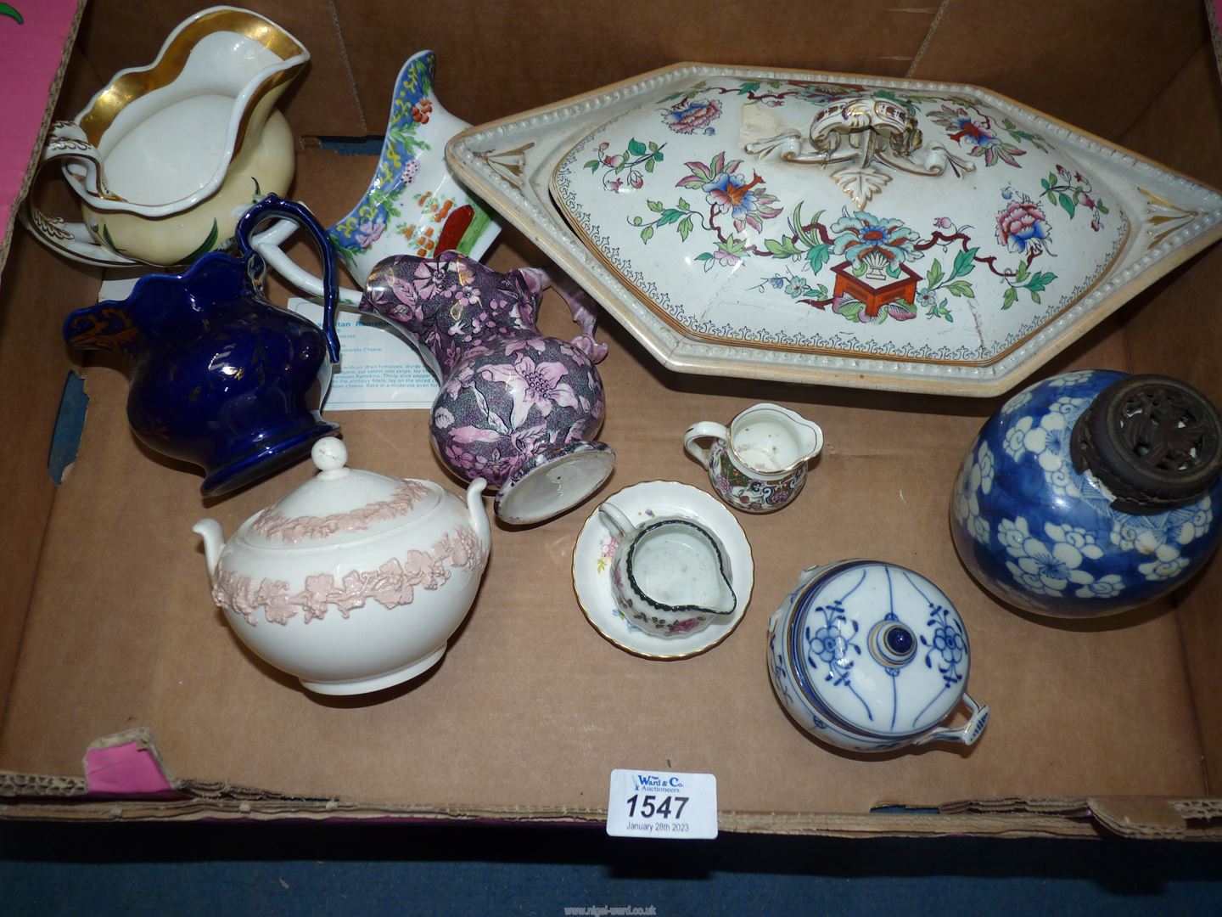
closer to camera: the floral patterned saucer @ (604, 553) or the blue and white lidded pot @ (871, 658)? blue and white lidded pot
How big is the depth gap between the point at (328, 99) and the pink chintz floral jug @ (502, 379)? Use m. 0.125
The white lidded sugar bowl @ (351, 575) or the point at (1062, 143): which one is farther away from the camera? point at (1062, 143)
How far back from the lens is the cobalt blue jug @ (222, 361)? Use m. 0.500
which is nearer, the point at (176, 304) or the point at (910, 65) point at (176, 304)
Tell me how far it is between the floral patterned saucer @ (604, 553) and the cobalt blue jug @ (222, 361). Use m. 0.223
